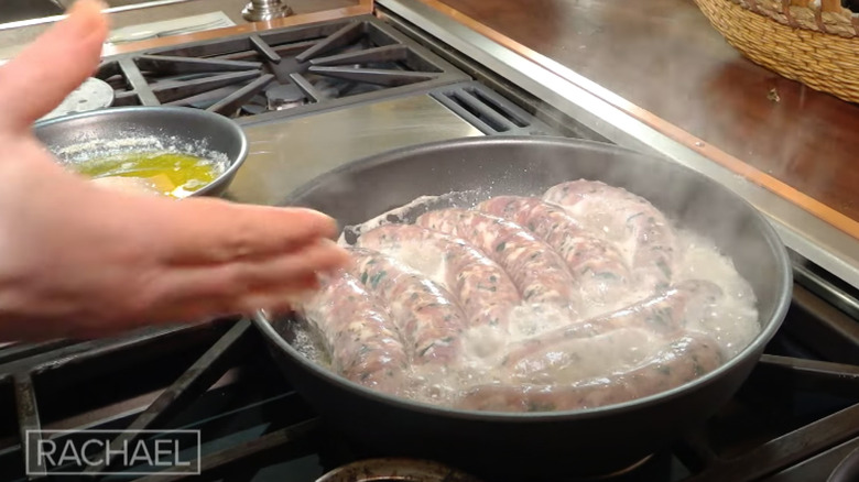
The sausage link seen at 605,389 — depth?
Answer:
~623mm
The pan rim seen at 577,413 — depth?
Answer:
~575mm
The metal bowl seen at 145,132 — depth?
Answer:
~907mm
